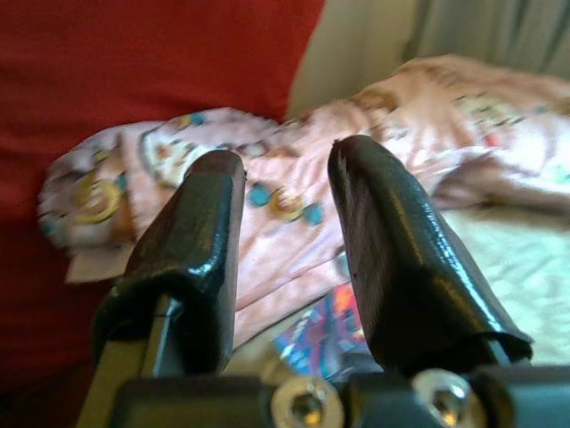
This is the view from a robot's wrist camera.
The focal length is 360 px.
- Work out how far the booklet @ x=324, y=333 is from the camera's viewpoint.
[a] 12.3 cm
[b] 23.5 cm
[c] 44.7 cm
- [c] 44.7 cm
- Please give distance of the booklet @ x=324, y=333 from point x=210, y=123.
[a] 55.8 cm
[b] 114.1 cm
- [a] 55.8 cm
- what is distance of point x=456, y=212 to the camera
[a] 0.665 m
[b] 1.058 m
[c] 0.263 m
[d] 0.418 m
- [a] 0.665 m
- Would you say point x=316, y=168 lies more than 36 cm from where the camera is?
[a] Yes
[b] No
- [a] Yes
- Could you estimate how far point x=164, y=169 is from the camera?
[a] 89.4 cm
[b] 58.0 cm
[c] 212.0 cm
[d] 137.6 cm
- [b] 58.0 cm
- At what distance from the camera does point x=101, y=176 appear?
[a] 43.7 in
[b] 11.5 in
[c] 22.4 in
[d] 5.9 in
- [c] 22.4 in
